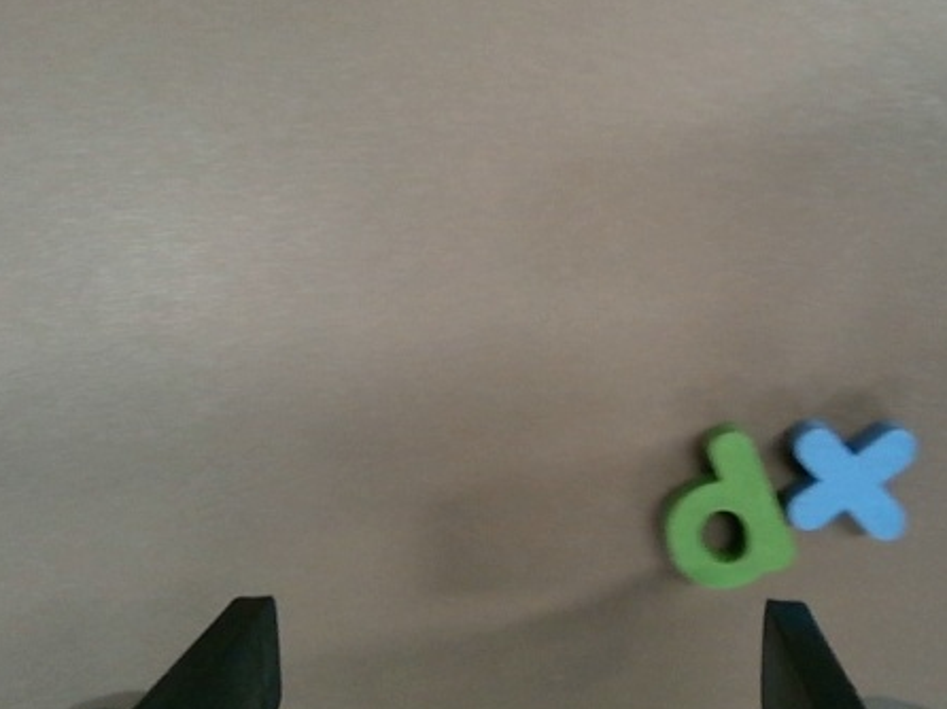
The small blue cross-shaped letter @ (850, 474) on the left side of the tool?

No

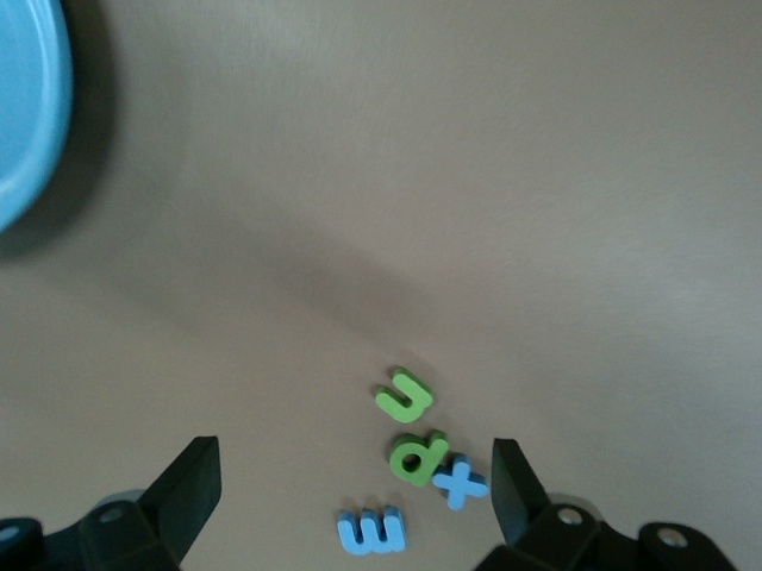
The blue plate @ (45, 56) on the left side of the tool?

Yes

